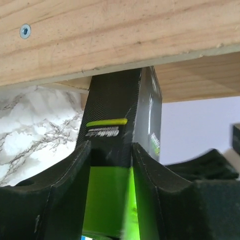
The distance between the lens and the box seen at column 119, row 115 is 6.1 in.
Between the point at column 137, row 62 and the point at column 98, row 73, the distance is 1.1 in.
Looking at the point at column 237, row 16 and the point at column 98, row 73, what sits nearer the lens is the point at column 237, row 16.
Looking at the point at column 50, row 186 and the point at column 91, row 140, the one further back is the point at column 91, row 140.
Comparing the point at column 47, row 120 with the point at column 137, row 62, the nearer to the camera is the point at column 137, row 62.
The depth at the point at column 108, row 141 is 5.7 in.
